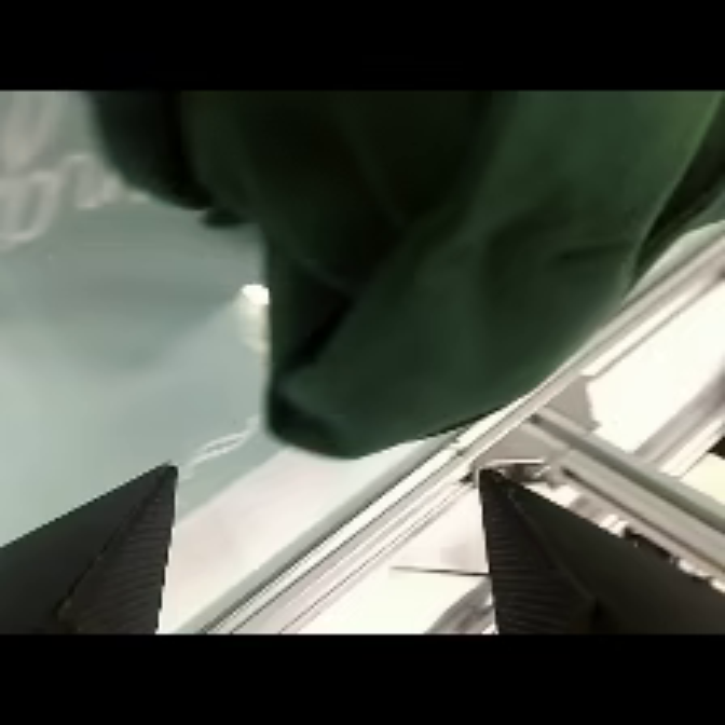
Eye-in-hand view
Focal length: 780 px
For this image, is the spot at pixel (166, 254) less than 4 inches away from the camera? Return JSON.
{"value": false}
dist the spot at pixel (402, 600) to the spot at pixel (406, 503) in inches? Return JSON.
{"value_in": 2.6}
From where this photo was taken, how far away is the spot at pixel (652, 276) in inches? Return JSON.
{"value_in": 15.7}
